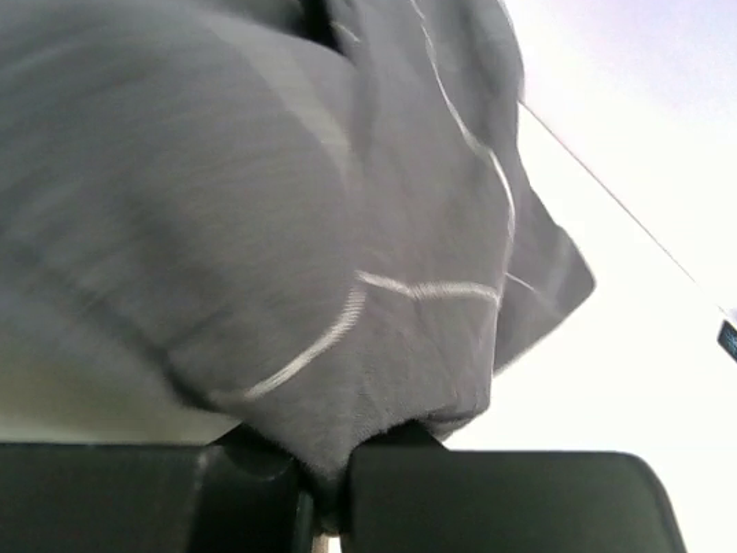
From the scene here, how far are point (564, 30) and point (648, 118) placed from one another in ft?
0.329

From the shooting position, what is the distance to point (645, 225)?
0.504 metres

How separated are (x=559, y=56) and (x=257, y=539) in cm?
49.1

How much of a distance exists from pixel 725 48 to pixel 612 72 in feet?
0.258

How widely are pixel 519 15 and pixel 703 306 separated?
1.004 feet

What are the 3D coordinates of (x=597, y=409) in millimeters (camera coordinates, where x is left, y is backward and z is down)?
(-168, -388, 97)

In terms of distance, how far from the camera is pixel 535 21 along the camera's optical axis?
45.2 centimetres

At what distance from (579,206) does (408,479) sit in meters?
0.475

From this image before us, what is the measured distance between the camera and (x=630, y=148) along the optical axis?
1.542 feet

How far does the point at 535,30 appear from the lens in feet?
1.499

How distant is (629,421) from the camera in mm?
395

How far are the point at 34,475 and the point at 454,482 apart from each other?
2.6 centimetres

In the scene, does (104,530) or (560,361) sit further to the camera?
(560,361)

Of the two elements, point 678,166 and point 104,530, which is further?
point 678,166

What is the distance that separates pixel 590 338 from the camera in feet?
1.352

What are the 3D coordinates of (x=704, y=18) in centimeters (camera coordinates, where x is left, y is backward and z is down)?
(-23.8, -38.1, -18.2)

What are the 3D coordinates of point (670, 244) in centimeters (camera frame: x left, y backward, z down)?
(-28.5, -50.2, -3.0)

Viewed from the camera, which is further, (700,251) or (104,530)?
(700,251)

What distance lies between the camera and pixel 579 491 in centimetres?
3.1

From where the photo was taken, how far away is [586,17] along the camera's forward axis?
0.427m

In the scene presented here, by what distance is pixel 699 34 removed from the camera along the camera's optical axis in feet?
1.277
